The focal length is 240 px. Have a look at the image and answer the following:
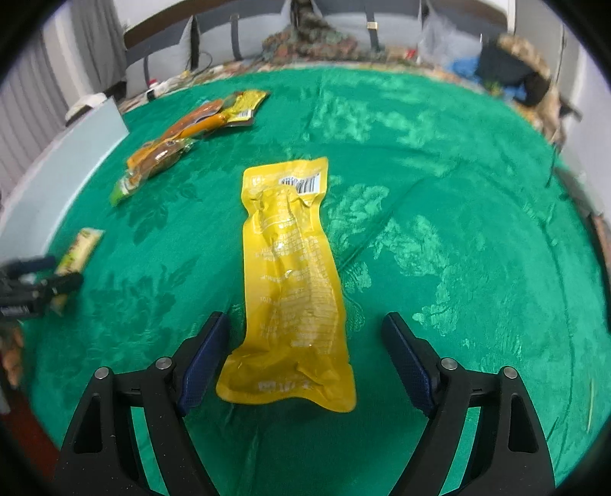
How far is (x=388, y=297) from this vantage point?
0.410ft

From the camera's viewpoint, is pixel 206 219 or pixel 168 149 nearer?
pixel 206 219

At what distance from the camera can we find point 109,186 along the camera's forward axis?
235mm

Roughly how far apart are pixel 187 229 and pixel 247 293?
89 millimetres

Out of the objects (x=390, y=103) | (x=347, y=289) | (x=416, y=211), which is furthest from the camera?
(x=390, y=103)

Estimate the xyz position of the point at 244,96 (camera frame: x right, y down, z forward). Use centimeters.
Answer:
(-8.4, -22.7, 28.0)

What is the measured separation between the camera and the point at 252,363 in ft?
0.326

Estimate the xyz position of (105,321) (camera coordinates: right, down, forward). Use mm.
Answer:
(-153, 53, 130)

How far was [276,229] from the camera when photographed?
0.435ft

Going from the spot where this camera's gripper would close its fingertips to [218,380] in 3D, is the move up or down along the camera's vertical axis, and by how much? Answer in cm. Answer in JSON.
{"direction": "down", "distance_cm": 2.4}

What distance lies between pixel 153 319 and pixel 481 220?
0.822ft

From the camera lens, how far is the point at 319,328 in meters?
0.104

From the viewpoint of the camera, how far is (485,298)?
115 millimetres

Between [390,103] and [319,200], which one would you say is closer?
[319,200]

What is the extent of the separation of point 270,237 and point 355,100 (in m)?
0.259

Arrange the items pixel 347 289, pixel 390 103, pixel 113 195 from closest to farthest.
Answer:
pixel 347 289
pixel 113 195
pixel 390 103

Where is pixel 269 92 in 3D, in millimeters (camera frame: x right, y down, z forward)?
(-51, -249, 300)

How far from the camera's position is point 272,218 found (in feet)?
0.447

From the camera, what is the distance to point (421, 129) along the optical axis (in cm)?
22.0

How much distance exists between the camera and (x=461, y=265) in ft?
0.423

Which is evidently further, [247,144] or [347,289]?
[247,144]

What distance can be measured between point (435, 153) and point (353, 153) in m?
0.086

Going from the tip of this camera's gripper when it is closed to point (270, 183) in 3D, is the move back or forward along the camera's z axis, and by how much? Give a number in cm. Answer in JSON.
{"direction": "forward", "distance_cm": 2.9}

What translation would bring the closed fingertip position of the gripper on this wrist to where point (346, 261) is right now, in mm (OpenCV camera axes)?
(26, -32, 10)

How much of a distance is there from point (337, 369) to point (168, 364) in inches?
2.77

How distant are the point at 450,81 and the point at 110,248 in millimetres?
1047

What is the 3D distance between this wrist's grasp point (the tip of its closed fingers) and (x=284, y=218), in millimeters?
59
